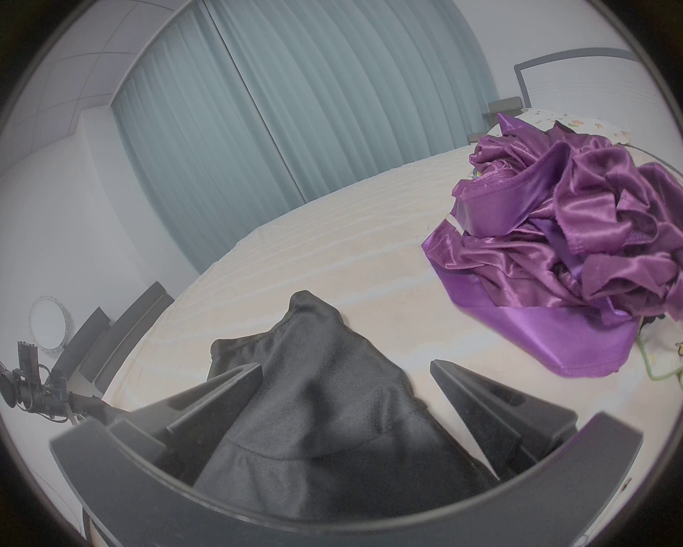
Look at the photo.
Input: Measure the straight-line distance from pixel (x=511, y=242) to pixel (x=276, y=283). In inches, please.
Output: 11.5 inches
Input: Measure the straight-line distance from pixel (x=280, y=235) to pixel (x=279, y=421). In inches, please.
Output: 22.6 inches
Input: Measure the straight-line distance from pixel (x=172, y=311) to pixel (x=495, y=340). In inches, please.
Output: 30.9 inches
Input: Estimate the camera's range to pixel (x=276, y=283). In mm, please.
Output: 288 millimeters
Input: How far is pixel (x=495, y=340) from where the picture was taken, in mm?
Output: 91 millimeters
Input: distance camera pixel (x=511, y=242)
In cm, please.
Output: 9.7 centimeters
